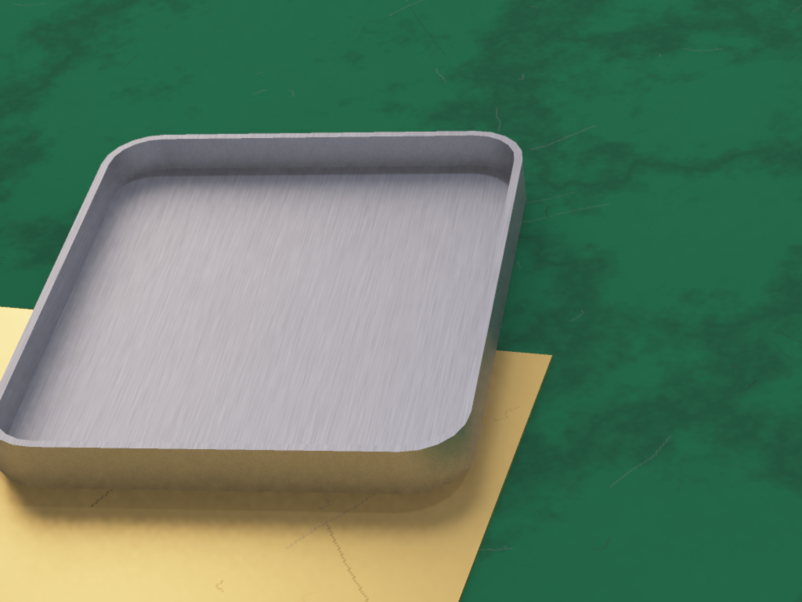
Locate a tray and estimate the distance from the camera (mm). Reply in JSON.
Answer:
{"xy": [270, 316], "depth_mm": 648}

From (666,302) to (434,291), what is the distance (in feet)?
0.21

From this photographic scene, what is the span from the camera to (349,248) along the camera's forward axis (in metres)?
0.67

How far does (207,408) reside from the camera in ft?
2.03

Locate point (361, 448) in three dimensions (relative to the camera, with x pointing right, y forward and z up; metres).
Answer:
(-0.010, 0.580, -0.037)

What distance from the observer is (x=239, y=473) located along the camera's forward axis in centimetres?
59.0

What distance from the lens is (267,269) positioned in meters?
0.67

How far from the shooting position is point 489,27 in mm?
775

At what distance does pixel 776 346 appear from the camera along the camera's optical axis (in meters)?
0.62

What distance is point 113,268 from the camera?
0.68 metres

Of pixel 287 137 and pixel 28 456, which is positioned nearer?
pixel 28 456

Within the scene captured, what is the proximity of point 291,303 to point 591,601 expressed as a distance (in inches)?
5.74

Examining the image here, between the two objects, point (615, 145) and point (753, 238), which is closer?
point (753, 238)

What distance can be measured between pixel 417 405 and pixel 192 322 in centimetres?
7.7

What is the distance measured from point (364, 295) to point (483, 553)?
0.11 metres

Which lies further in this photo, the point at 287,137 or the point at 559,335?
the point at 287,137

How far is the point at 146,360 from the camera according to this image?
63.8 cm

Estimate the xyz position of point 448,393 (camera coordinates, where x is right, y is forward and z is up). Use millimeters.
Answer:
(12, 611, -24)
